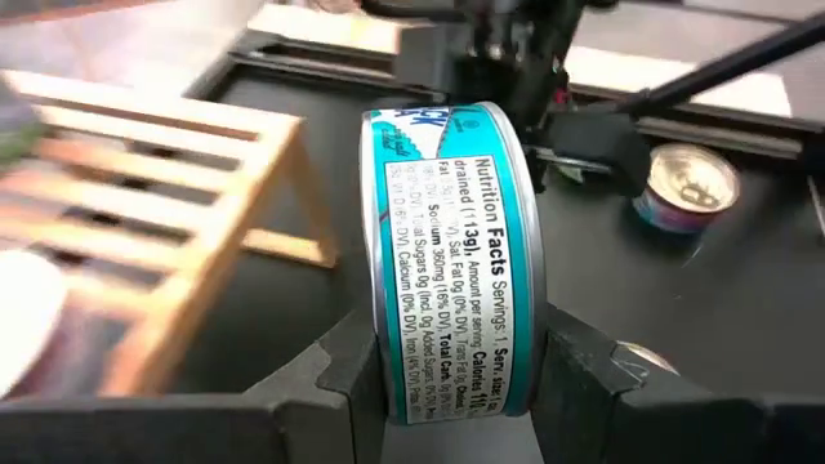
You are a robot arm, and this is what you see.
Prompt: What is the longest dimension of the silver-lidded tuna can located at <451, 214>?
Options: 7.0 cm | 13.9 cm | 9.9 cm
Response: 7.0 cm

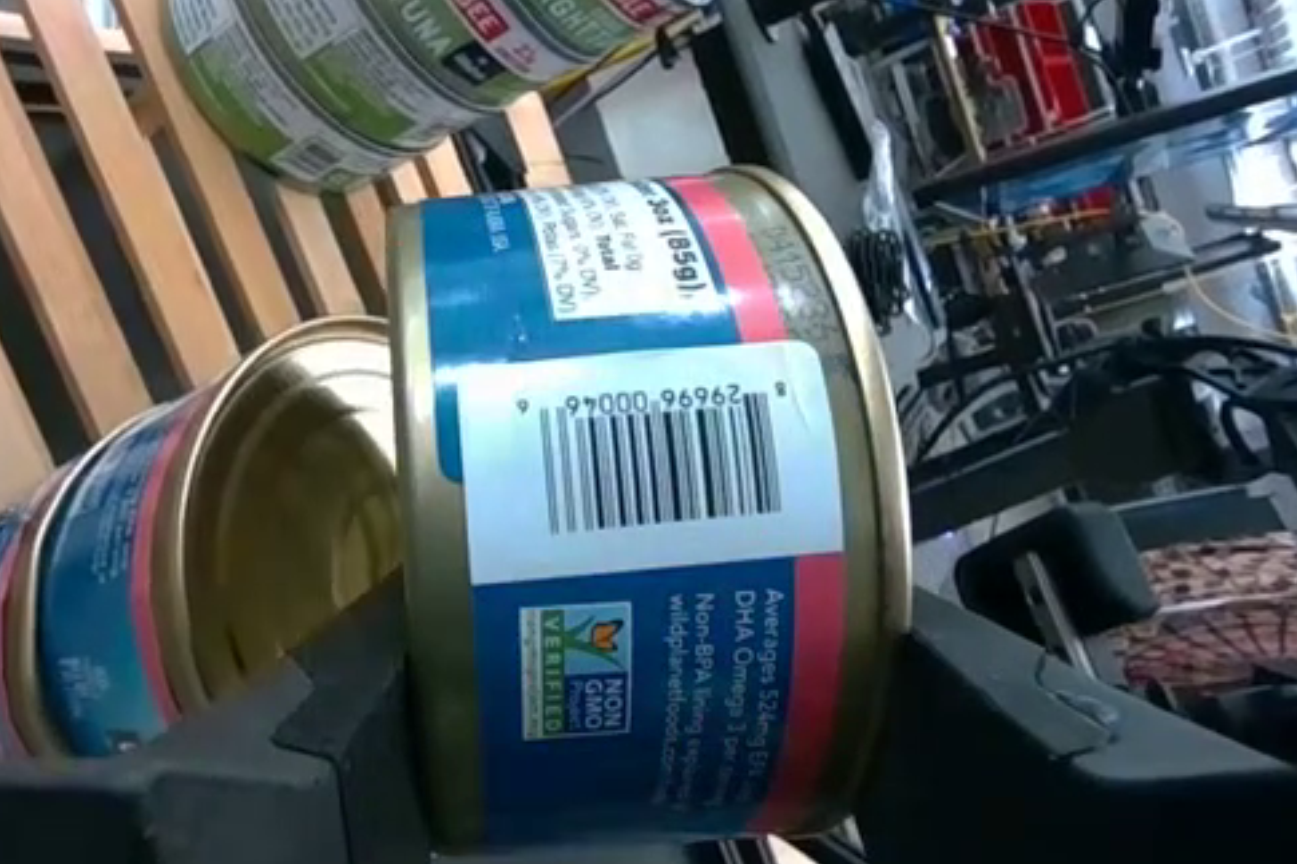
Prompt: What is the longest dimension of the can located at <656, 501>?
Options: 6.7 cm | 9.5 cm
Response: 6.7 cm

